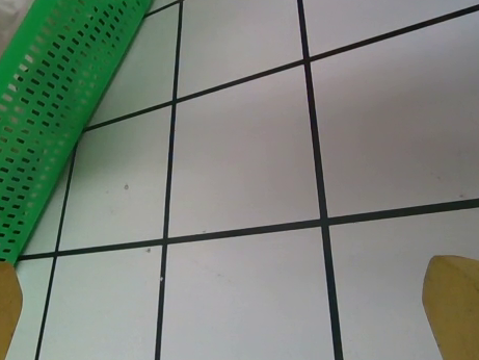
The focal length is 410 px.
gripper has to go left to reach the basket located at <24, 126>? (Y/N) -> Y
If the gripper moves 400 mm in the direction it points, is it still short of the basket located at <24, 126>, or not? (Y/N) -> N
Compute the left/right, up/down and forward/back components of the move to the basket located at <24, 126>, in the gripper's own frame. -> left 128 mm, down 48 mm, forward 178 mm
